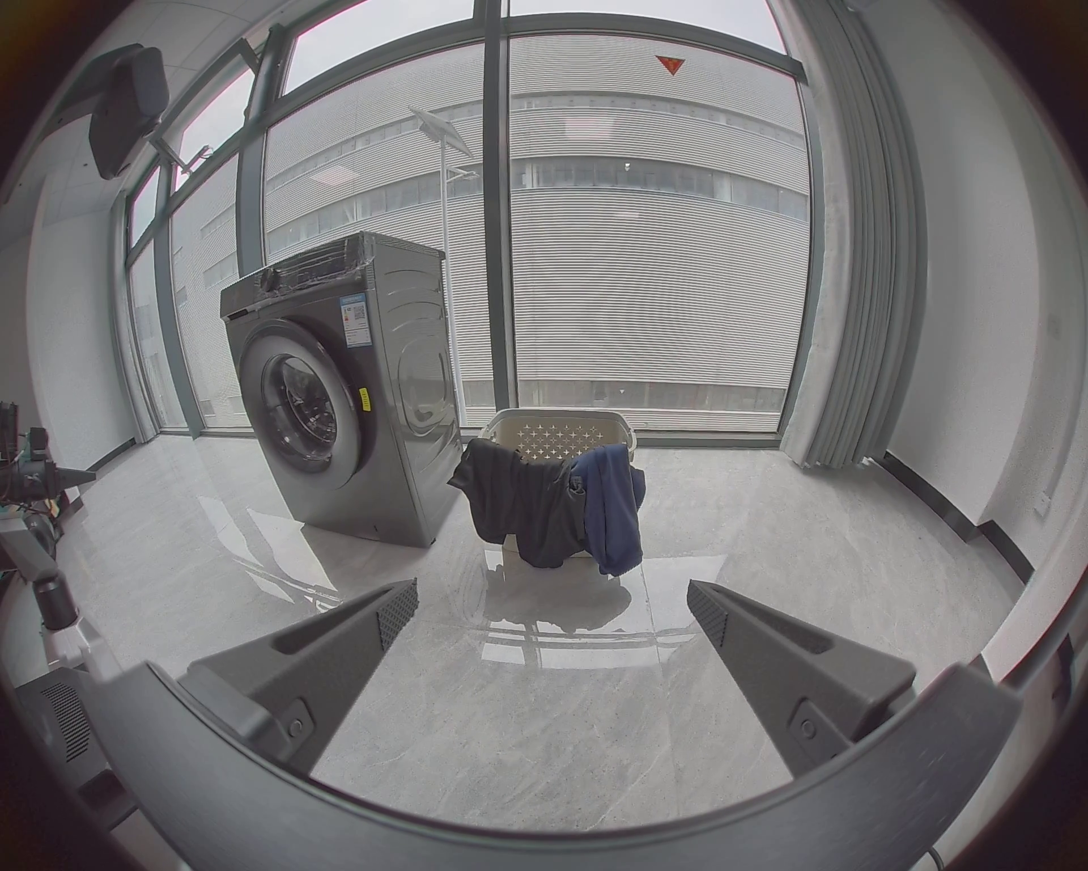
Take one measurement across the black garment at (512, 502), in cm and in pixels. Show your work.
True size ≈ 27.2 cm
Endpoints: (463, 491), (583, 520)
Size in the image = sqrt((583 - 463)^2 + (520 - 491)^2) = 123 px
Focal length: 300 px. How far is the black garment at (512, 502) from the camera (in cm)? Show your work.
Depth = focal length * true size / size in the image = 300 * 27.2 / 123 = 66.3 cm
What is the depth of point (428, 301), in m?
0.747
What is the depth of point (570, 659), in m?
0.528
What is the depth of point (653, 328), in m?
1.222
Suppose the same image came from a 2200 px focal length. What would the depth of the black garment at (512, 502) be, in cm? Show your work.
Depth = focal length * true size / size in the image = 2200 * 27.2 / 123 = 486.5 cm
